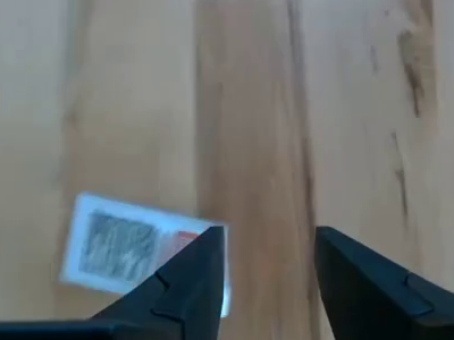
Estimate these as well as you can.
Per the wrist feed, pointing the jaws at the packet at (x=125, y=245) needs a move down.
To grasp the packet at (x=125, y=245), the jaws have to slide left.
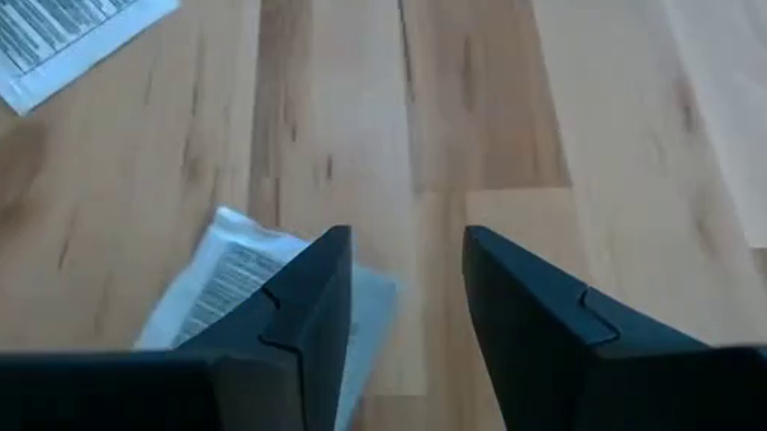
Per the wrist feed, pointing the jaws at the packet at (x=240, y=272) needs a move down.
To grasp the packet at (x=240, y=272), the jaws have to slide left.
